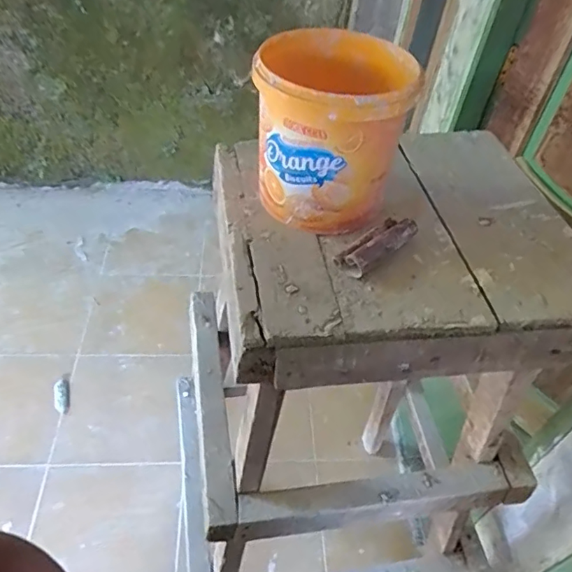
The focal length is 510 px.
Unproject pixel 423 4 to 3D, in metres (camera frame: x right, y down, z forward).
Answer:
(0.435, -0.892, 1.618)

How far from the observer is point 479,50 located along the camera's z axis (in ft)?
3.926

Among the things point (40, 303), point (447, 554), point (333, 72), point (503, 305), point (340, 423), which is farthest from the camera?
point (40, 303)

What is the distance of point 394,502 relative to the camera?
699 millimetres

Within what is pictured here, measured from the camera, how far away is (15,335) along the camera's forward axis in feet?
5.485

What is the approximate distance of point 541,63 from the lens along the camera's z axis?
1.124m

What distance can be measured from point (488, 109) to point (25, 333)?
5.092 feet

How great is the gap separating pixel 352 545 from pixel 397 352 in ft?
4.325

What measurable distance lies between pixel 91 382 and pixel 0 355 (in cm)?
29.8

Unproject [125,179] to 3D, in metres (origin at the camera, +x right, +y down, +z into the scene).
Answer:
(-0.671, -0.446, 2.137)

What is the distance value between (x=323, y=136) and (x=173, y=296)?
59.72 inches

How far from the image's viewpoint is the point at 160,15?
5.862ft

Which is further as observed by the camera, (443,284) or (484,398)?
(484,398)

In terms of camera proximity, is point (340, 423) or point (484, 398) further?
point (340, 423)

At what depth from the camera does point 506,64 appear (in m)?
1.194

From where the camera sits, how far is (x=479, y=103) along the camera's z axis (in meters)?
1.289

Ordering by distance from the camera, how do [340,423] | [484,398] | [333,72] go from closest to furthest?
[333,72] → [484,398] → [340,423]

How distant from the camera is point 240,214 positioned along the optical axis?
22.43 inches

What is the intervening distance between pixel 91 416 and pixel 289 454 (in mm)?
628

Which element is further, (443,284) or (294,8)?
(294,8)

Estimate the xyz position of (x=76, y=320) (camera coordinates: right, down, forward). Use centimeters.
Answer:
(-72.8, 12.0, 177.5)

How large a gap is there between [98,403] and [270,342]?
4.309 ft

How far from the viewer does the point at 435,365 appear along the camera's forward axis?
0.510 metres
